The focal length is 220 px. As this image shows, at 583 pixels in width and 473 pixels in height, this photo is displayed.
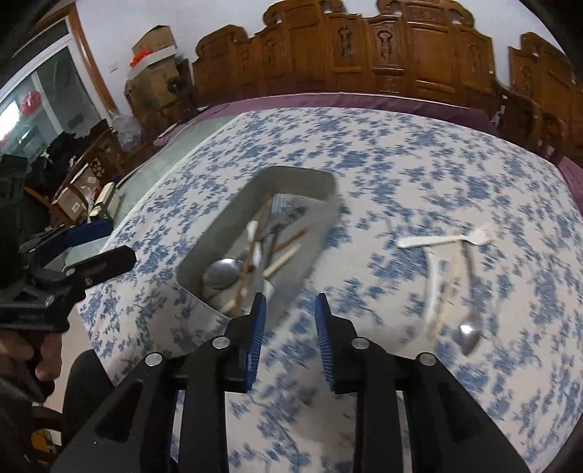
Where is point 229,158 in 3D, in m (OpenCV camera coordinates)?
(-0.141, -0.202, 0.483)

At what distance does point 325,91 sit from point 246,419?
1.392 m

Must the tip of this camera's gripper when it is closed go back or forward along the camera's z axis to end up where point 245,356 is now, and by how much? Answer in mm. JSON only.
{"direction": "back", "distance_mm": 56}

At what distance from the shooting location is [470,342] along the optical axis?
0.508 ft

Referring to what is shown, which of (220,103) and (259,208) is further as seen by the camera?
(220,103)

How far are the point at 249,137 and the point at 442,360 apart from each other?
602 millimetres

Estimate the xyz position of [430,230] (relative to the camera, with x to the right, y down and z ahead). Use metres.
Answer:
(0.180, -0.019, 0.246)

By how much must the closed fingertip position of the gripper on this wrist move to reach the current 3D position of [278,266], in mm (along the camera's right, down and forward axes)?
(-14, -12, 128)

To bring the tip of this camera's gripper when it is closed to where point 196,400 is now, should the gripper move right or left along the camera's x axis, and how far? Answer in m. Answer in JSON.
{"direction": "left", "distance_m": 0.029}

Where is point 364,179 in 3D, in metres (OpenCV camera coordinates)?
(0.116, -0.103, 0.330)

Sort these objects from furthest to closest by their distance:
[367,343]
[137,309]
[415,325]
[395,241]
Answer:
1. [137,309]
2. [395,241]
3. [415,325]
4. [367,343]

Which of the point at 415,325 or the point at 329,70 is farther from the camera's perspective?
the point at 329,70

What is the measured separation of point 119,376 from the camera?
0.685 ft

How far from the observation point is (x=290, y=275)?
242 millimetres

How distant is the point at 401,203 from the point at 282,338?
0.234 meters

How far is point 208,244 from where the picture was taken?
267 millimetres

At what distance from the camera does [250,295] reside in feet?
0.772

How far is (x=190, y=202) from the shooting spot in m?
0.410

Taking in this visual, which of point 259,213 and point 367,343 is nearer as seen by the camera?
point 367,343

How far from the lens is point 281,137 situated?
48.6cm

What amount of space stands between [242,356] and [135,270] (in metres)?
0.366

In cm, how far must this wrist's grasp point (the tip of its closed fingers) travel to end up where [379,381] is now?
7.6

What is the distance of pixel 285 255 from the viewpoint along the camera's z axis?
26.3 centimetres

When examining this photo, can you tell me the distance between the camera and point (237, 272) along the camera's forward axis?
271mm

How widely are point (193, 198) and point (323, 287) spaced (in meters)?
0.323

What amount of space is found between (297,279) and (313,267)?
25 millimetres

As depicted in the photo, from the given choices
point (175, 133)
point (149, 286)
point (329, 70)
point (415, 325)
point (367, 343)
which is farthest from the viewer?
point (175, 133)
